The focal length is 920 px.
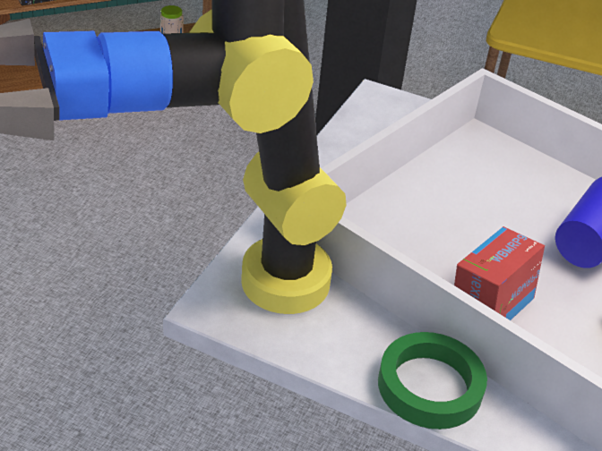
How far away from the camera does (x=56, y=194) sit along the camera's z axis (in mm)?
2490

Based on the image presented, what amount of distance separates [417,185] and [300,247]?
0.921ft

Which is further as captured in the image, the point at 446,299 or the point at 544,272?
the point at 544,272

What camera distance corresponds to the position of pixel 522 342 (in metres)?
0.900

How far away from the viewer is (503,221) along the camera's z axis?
45.14 inches

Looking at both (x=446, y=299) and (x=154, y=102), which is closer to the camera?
(x=154, y=102)

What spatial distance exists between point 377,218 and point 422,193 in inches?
3.22

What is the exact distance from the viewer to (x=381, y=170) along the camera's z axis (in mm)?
1176

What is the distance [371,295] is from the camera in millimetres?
1027

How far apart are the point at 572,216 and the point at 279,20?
49.1 centimetres

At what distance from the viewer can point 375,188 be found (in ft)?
3.863

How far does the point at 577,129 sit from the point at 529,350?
1.383 feet

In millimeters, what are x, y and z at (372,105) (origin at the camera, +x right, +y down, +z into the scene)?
(102, -174, 1330)

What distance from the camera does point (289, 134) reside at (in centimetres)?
85.6

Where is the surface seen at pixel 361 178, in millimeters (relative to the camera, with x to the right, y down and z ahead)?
(75, -58, 1146)

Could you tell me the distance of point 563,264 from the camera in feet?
3.591
